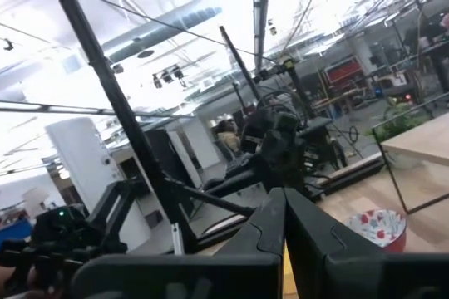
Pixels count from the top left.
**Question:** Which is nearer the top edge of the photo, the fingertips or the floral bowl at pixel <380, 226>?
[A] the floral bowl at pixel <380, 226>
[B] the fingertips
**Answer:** B

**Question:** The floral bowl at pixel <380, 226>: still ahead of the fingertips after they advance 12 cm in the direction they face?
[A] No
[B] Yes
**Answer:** B

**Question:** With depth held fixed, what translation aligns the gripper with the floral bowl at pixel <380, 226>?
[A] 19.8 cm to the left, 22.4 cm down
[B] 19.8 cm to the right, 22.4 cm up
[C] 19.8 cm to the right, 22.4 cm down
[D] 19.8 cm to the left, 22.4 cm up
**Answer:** C

